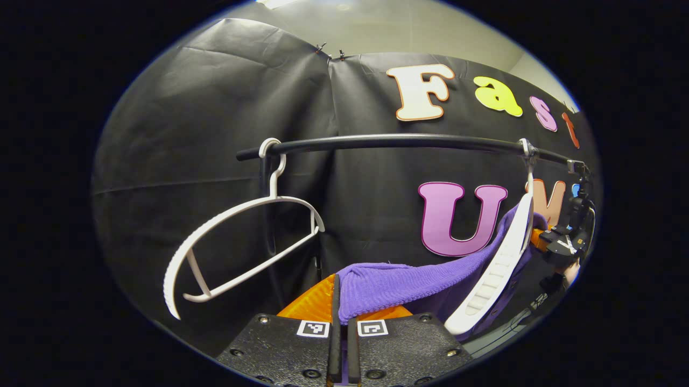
Say the depth of the black rail near column 403, row 142. I need it in cm.
16.8 cm
I'd like to know the distance between the spot at column 226, row 151 and the black rail near column 403, row 142. I need it in cm.
31.3 cm
Let me know whether the spot at column 330, row 90 is farther from the camera than 150 cm. True or false?
false
Tell me the depth offset from the spot at column 262, row 117 to the spot at column 344, row 260. I need it in cm.
25.1 cm
how much deeper in the frame is the spot at column 333, row 265 than the spot at column 316, row 163
I need it in cm.
8.8 cm
Find the distance between the spot at column 330, row 90 and the spot at column 316, row 163. I need it in cm.
39.4 cm
How far off is the spot at column 226, row 151 from whoever took this picture in cm?
26.8 cm
